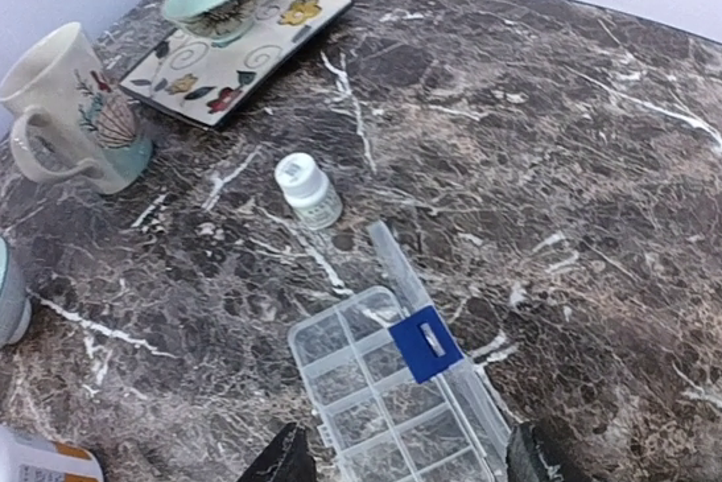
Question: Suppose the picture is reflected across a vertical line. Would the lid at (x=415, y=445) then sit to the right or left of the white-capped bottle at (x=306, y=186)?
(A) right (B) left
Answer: (B)

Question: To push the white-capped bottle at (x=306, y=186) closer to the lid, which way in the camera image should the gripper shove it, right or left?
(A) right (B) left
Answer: (A)

